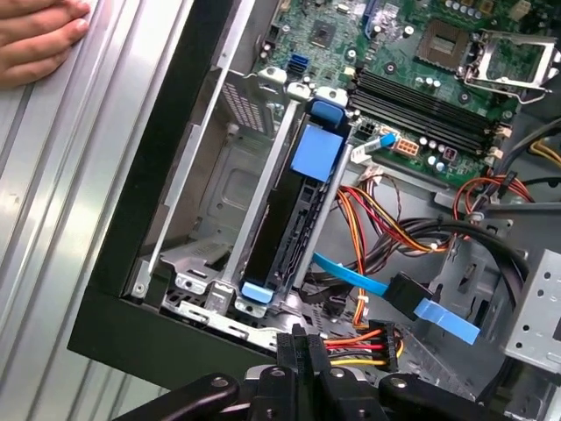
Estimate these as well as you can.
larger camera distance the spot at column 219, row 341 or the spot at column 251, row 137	The spot at column 251, row 137.
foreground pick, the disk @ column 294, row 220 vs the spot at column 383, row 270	The disk @ column 294, row 220.
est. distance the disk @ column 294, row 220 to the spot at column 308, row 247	0.019 metres.
